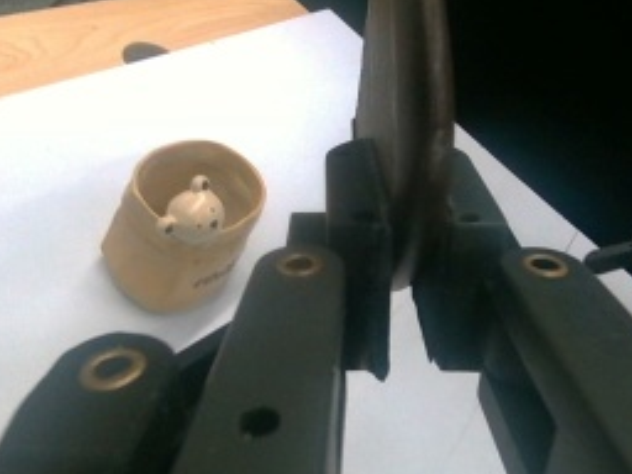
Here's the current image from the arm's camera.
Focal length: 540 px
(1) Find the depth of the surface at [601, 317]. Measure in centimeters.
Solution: 6.6 cm
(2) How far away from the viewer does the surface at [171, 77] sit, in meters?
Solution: 0.465 m
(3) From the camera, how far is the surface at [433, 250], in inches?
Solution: 3.5 in
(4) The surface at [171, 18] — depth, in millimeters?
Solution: 546 mm
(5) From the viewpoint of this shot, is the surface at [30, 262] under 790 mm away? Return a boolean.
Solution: True
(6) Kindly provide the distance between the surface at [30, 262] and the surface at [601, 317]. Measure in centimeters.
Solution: 32.8 cm
